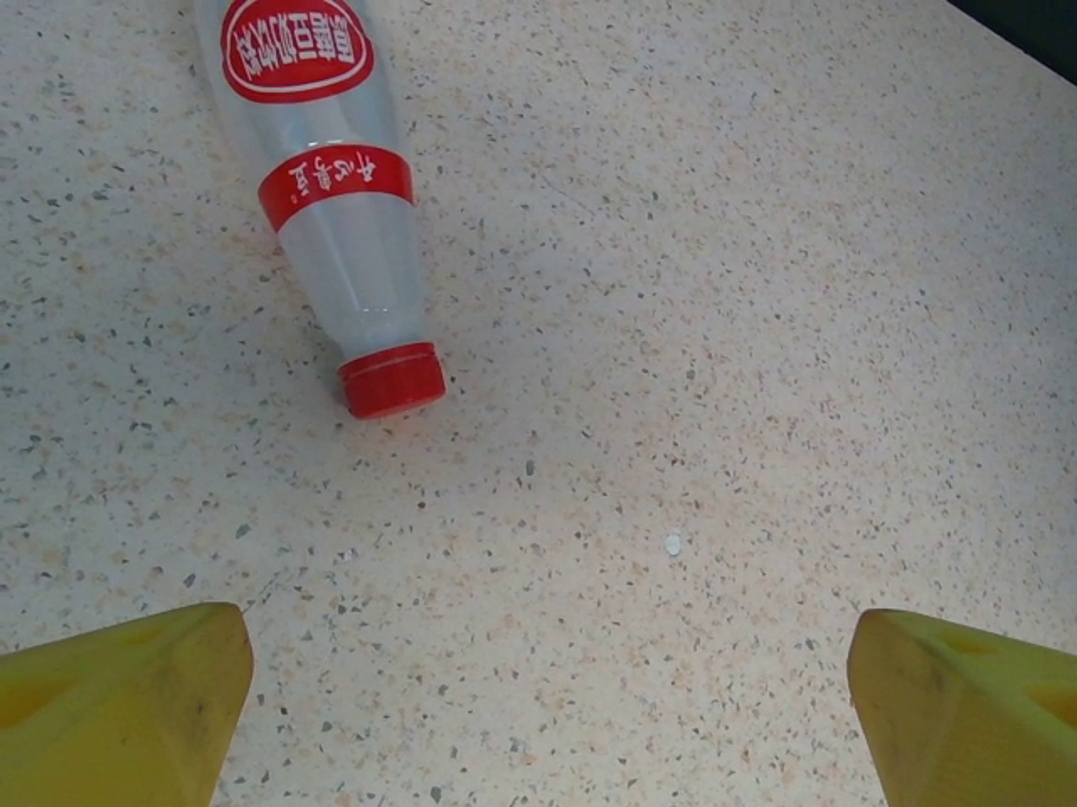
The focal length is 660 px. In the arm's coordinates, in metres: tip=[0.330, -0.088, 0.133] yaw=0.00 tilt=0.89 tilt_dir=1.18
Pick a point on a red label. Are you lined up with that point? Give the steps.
Red label: pixel (293, 51)
Where the gripper would land, going straight down: (379, 631)
Gap right in the image ~ -0.048 m
Gap up in the image ~ 0.153 m
Image right, in the arm's axes = (cos(yaw), sin(yaw)) = (cos(0.00), sin(0.00)) = (1.000, 0.000)
Image up, in the arm's axes = (-sin(yaw), cos(yaw)) = (0.000, 1.000)
Move = gap right * image right + gap up * image up = -0.048 * (1.000, 0.000) + 0.153 * (0.000, 1.000) = (-0.048, 0.153) m
Target = tip + move = (0.330, -0.088) + (-0.048, 0.153) = (0.282, 0.065) m
Length of the move = sqrt((-0.048)**2 + 0.153**2) = 0.160 m
Lined up (within 0.02 m)? 0.160 >= 0.02, so no
